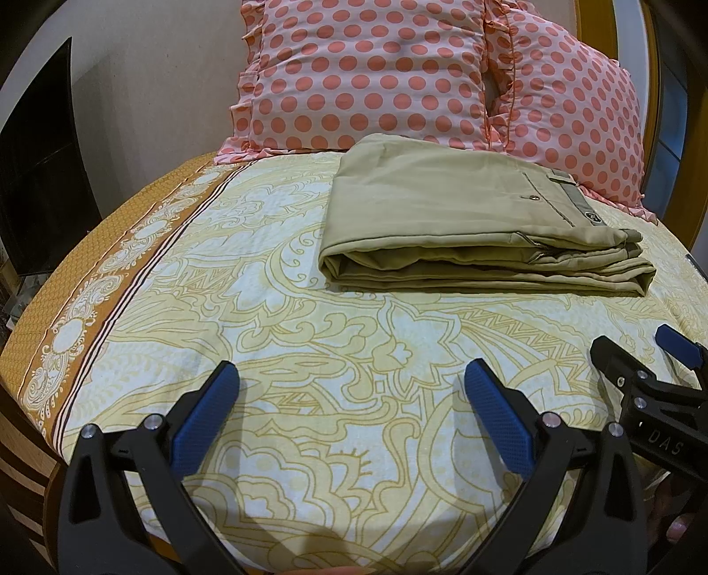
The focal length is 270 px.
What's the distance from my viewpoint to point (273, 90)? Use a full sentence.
The range from the camera to point (273, 90) is 341 mm.

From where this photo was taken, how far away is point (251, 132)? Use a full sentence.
Looking through the camera, point (251, 132) is about 402 mm away.

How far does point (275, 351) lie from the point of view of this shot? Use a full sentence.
The z-distance from the camera to point (275, 351) is 124 mm.

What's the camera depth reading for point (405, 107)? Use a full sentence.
Point (405, 107) lies at roughly 345 mm from the camera.

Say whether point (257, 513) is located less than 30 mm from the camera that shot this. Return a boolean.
false

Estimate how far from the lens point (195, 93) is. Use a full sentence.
In this image, the depth of point (195, 93) is roughly 428 mm.

